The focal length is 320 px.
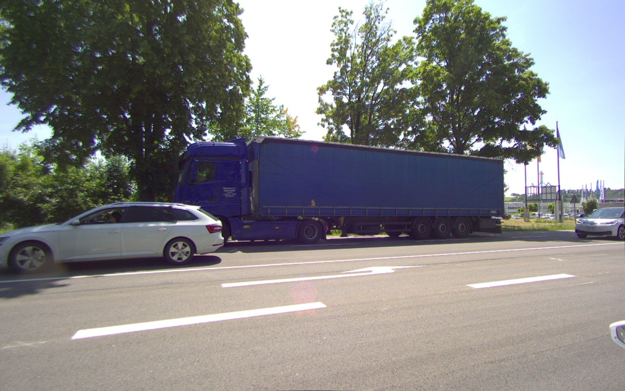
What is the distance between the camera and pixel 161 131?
16.1 metres

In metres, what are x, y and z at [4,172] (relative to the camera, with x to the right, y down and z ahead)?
(-15.44, -1.22, 15.95)

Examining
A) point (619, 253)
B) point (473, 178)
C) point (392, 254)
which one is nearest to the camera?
point (392, 254)

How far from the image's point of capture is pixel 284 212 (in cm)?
1246

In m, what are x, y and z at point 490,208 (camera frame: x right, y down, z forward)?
(9.33, 0.52, 17.07)

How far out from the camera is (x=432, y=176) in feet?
50.9

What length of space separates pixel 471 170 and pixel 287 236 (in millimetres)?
10357

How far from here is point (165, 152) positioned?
52.9 feet

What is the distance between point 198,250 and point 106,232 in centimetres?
199

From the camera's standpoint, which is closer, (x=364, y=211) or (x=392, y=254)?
(x=392, y=254)

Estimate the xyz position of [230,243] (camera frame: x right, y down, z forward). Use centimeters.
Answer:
(-217, 113, 822)

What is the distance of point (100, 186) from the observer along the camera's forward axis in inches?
744

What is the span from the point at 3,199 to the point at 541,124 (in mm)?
35450

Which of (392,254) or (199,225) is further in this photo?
(392,254)

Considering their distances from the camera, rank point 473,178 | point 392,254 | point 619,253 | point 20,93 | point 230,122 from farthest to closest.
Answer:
point 230,122 → point 473,178 → point 20,93 → point 619,253 → point 392,254

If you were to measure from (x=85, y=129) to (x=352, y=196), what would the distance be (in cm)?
1280

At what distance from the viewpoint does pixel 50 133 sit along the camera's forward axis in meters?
13.9

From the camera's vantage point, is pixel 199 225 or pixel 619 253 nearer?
pixel 199 225

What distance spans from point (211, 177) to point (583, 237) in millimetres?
16620

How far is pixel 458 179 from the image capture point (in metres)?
16.2

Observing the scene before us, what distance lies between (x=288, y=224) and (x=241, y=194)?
2143mm

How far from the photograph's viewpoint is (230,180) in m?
11.7

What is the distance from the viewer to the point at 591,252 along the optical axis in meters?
10.2
